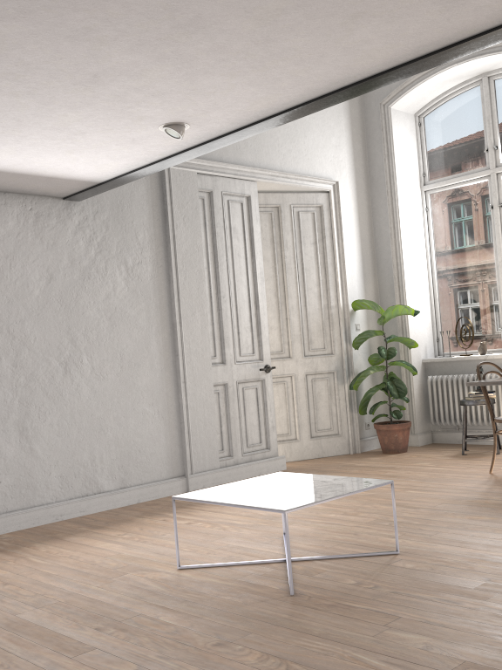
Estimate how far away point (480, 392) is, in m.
7.625
